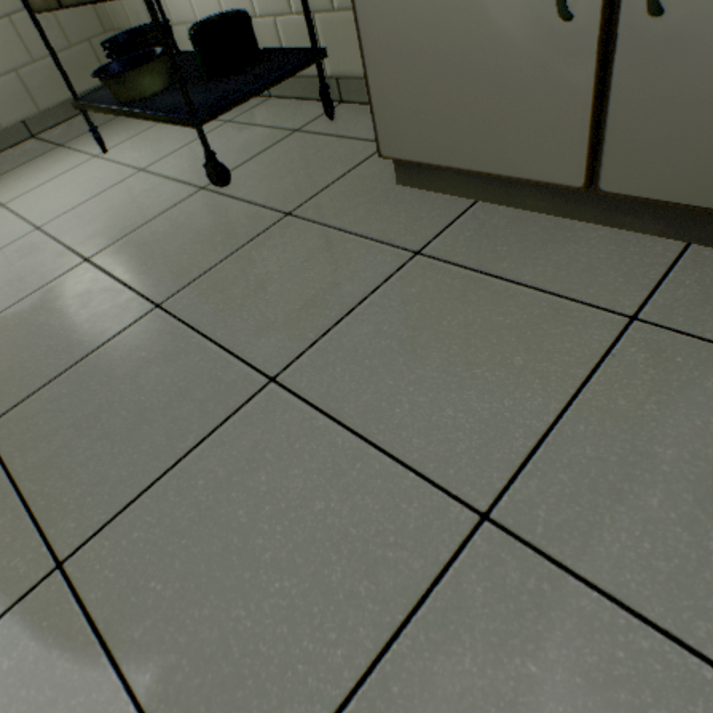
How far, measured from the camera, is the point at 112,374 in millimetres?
1185

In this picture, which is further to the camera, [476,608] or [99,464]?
[99,464]

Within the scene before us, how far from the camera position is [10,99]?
9.33 feet

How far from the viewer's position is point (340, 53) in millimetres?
2049

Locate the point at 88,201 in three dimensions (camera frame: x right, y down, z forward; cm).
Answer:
(-112, -65, 201)

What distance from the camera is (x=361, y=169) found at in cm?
169

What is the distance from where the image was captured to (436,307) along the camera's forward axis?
1.13m

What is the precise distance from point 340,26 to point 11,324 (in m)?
1.64

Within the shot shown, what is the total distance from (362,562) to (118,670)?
0.38 m

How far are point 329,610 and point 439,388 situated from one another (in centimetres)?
43

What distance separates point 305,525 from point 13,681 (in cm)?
48

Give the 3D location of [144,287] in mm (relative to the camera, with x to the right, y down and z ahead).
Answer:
(-622, -203, 1436)

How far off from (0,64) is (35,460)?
116 inches

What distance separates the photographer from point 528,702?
2.04ft

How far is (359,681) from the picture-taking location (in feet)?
2.17

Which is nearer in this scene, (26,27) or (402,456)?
(402,456)

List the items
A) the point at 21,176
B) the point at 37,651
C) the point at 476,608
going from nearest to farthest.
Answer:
the point at 476,608 → the point at 37,651 → the point at 21,176

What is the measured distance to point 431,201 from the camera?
1.45m

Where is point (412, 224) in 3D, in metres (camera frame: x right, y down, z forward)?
(0.15, -0.36, 1.39)

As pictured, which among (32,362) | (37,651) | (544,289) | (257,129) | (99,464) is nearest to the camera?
(37,651)

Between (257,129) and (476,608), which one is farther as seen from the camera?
(257,129)

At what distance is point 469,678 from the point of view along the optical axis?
2.12 ft

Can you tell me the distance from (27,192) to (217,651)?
93.8 inches
